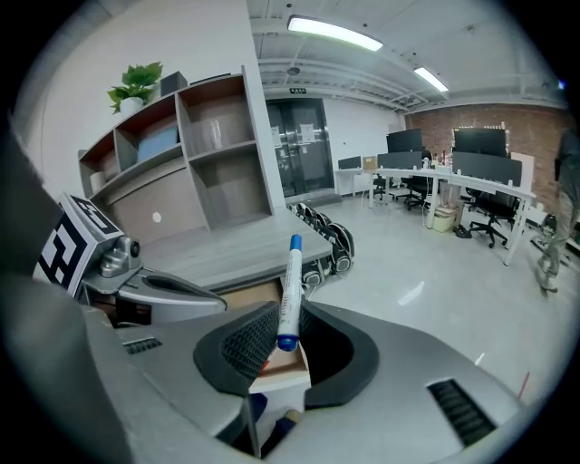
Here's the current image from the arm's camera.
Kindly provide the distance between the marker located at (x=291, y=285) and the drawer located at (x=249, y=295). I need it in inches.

Somewhere around 9.6 inches.

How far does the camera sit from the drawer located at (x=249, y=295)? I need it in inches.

Its depth is about 12.4 inches.

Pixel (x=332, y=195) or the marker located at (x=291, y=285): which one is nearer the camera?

The marker located at (x=291, y=285) is closer.

